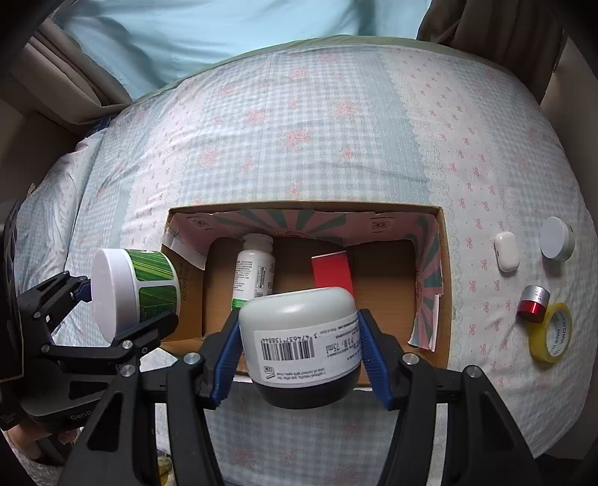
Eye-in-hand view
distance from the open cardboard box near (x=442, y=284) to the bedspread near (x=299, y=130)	321 mm.
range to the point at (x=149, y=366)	323 mm.
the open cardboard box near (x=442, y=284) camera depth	180 mm.
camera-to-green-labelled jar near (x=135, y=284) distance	120 mm.
